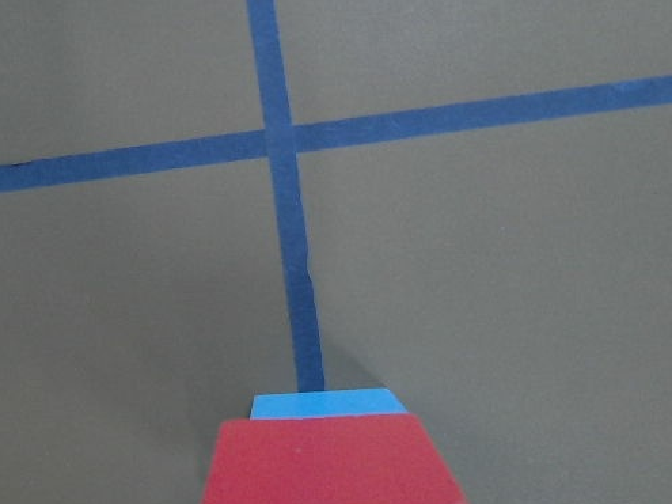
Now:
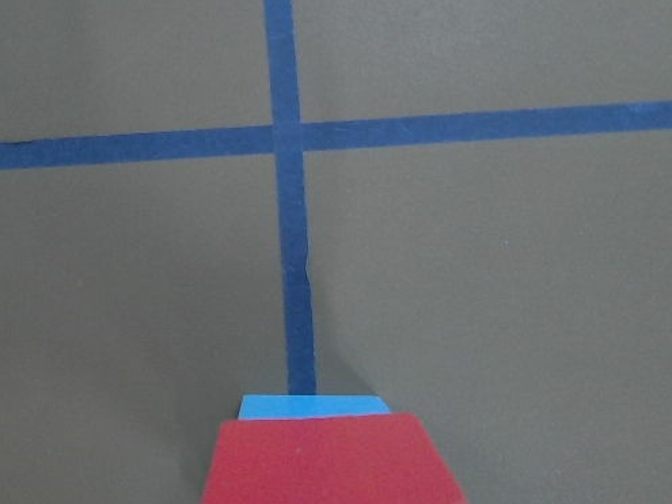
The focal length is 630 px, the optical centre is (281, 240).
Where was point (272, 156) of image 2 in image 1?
[266, 160]
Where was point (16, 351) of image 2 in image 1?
[30, 368]
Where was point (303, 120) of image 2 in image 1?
[294, 122]
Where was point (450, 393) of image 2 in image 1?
[457, 380]
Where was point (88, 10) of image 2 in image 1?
[76, 29]
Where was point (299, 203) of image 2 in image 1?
[296, 204]
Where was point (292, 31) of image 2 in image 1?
[277, 36]
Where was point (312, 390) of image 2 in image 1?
[321, 386]
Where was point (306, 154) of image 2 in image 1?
[299, 155]
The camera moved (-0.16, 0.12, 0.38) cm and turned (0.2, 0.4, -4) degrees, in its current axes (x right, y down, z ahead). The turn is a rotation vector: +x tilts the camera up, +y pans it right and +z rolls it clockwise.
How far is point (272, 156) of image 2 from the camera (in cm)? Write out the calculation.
Match in image 1: (266, 160)
Lens distortion: small
Corrected for the turn = (266, 160) rotated by (-0.2, -0.4, 4) degrees = (267, 161)
Shift in x = 267 - 272 = -5 px, too small to triangulate
Estimated depth ≈ 22.4 cm
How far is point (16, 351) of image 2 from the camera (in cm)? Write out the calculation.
Match in image 1: (30, 368)
Lens distortion: small
Corrected for the turn = (30, 368) rotated by (-0.2, -0.4, 4) degrees = (16, 353)
Shift in y = 353 - 351 = 2 px, too small to triangulate
Estimated depth ≈ 22.3 cm
